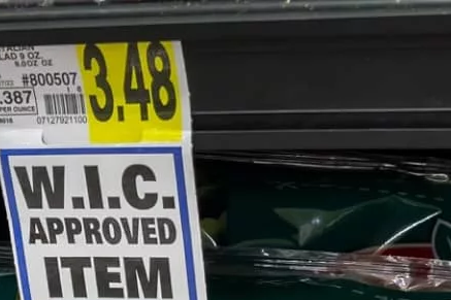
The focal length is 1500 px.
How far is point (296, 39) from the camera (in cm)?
37.5
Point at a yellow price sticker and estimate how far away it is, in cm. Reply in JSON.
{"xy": [132, 92], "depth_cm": 40.1}
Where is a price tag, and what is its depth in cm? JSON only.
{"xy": [101, 194], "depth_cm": 42.8}
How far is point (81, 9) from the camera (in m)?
0.386
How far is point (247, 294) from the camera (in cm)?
48.5
